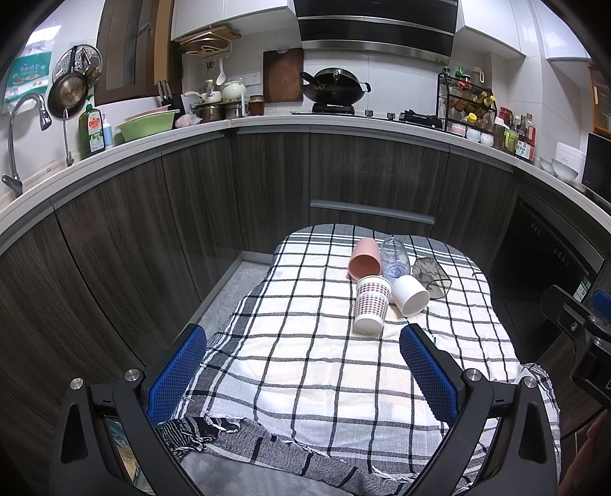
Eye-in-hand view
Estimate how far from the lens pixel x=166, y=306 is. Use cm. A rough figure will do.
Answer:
75
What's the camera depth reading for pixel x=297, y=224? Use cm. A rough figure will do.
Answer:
116
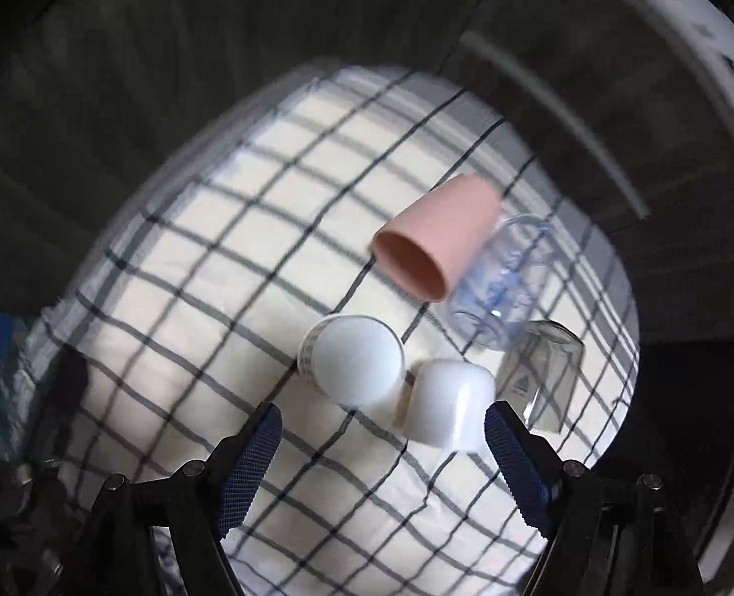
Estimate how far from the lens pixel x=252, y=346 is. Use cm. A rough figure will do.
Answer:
24
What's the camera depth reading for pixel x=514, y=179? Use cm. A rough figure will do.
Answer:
32
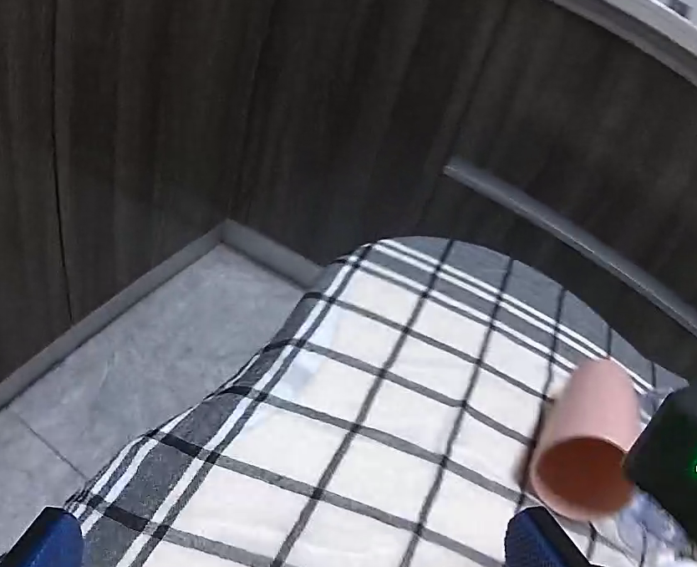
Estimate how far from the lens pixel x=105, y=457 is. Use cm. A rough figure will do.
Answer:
71
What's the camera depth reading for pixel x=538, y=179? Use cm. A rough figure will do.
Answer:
78
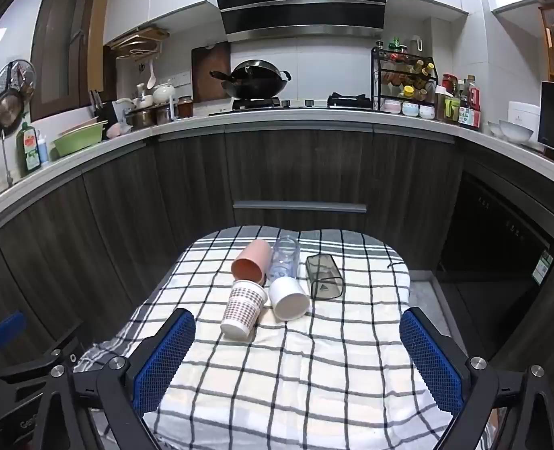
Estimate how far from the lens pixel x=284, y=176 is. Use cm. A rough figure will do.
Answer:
102
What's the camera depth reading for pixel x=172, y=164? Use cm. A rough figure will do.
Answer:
108
